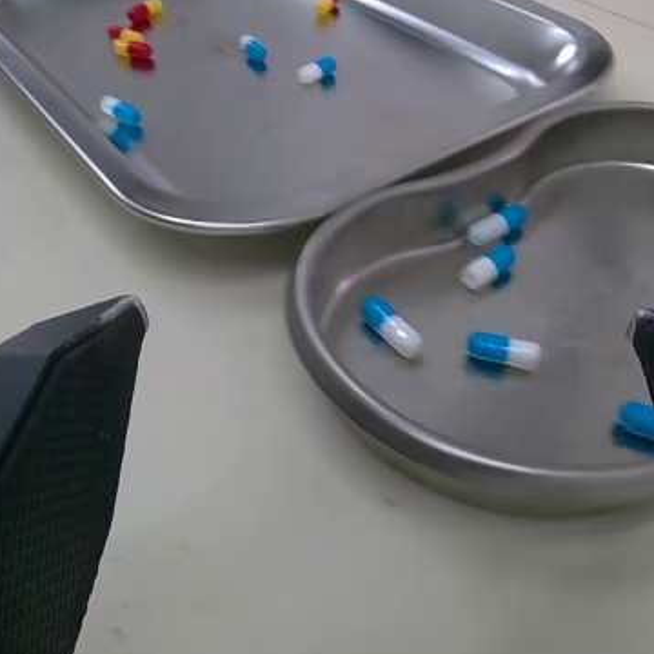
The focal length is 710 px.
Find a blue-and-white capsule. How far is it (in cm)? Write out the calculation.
Position in the image: (378, 315)
Endpoints: (363, 299), (419, 354)
Size in the image = √((419 − 363)² + (354 − 299)²) = 78 px
True size ≈ 2.2 cm
Depth = focal length × true size ÷ size in the image = 710 × 2.2 ÷ 78 = 20.0 cm
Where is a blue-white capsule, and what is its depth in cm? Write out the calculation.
Position in the image: (495, 347)
Endpoints: (467, 342), (540, 357)
Size in the image = √((540 − 467)² + (357 − 342)²) = 75 px
True size ≈ 1.9 cm
Depth = focal length × true size ÷ size in the image = 710 × 1.9 ÷ 75 = 18.0 cm
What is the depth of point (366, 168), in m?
0.259
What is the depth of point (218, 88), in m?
0.306
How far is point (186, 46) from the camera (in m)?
0.336
